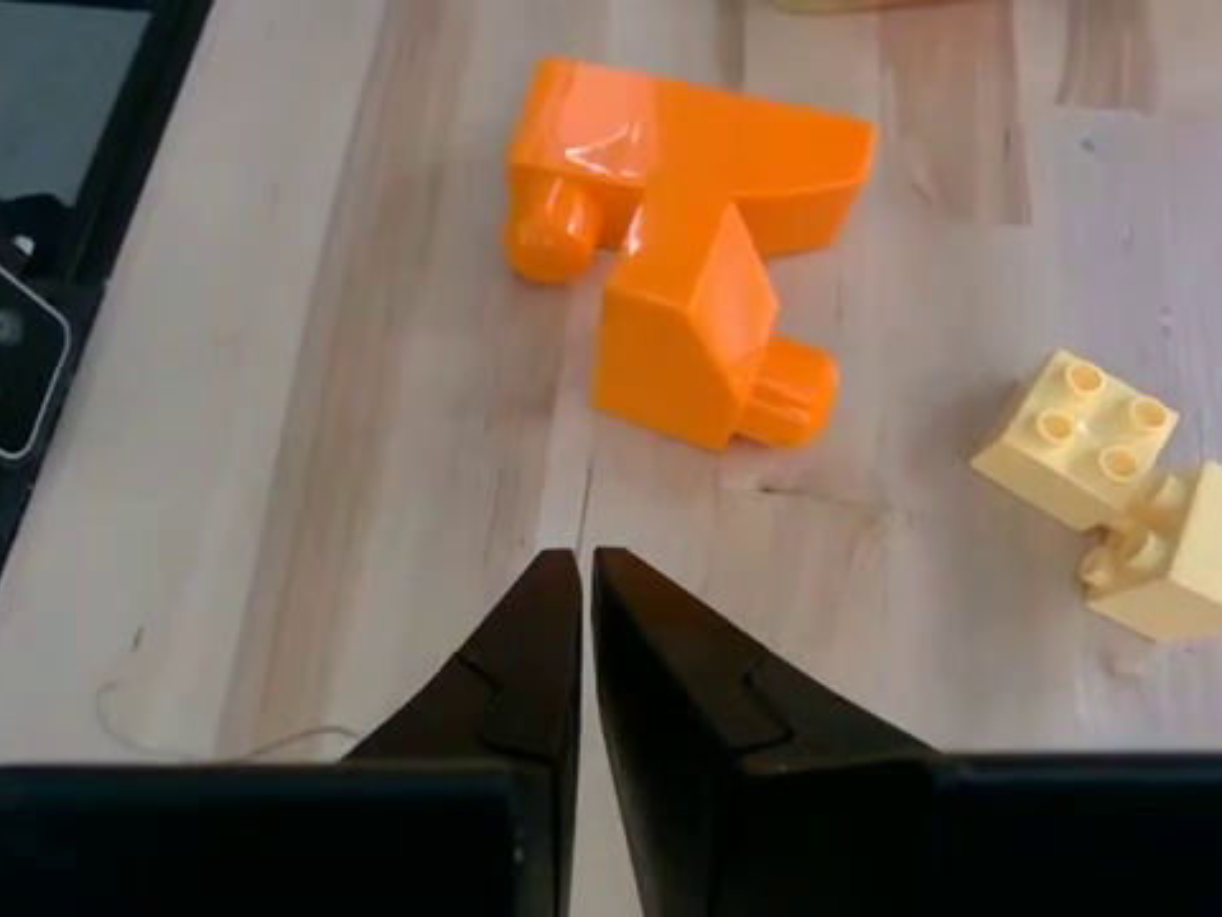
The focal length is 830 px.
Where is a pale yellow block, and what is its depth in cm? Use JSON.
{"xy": [1070, 449], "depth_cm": 19.8}
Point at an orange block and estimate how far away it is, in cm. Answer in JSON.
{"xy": [653, 192], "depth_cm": 18.0}
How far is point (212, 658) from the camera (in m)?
0.21
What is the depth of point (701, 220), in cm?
17.7
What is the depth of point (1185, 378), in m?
0.22
